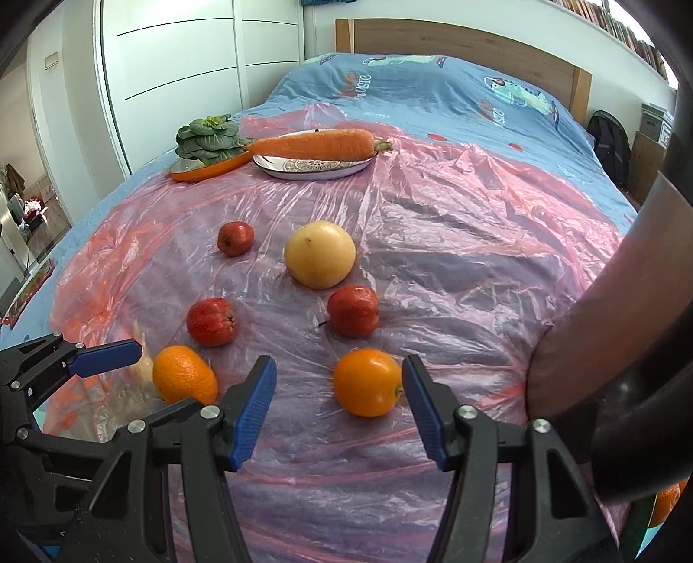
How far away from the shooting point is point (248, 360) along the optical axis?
0.164m

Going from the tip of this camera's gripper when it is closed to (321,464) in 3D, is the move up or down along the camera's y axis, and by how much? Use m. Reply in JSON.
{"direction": "down", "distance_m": 0.054}

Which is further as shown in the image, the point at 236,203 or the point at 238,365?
the point at 236,203

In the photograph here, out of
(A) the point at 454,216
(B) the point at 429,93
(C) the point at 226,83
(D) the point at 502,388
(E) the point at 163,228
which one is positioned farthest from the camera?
(C) the point at 226,83

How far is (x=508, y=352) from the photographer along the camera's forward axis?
15.4cm

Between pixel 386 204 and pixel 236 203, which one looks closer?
pixel 386 204

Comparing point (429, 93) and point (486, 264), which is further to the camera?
point (429, 93)

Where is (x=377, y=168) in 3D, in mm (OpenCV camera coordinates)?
(50, -157, 315)

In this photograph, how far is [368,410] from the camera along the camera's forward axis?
0.427ft

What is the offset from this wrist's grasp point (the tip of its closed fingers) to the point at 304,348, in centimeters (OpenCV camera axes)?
(-2.3, 0.0, 3.7)

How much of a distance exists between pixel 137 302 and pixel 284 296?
140 millimetres

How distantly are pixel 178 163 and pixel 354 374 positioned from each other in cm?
50.5

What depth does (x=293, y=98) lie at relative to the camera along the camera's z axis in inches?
33.67

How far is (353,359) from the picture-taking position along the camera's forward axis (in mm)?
139

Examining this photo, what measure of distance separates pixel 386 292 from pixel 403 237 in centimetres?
5.8

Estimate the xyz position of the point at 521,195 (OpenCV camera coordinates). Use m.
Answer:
(0.244, -0.128, 0.278)

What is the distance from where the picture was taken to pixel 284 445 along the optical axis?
0.412ft

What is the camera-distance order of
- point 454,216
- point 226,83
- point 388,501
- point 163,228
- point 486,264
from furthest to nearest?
point 226,83 → point 163,228 → point 454,216 → point 486,264 → point 388,501

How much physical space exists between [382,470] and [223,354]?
12.3 centimetres

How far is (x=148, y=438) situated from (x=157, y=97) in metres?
1.185

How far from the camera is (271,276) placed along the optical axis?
0.676 feet

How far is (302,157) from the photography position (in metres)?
0.344

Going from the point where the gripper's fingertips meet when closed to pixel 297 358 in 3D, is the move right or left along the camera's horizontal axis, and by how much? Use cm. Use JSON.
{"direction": "left", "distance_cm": 2.7}

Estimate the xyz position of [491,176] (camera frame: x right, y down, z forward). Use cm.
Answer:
(21.9, -16.4, 31.0)

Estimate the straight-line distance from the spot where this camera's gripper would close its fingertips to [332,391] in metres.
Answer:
0.029

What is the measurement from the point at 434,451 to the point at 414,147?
0.426m

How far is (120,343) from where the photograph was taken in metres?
0.132
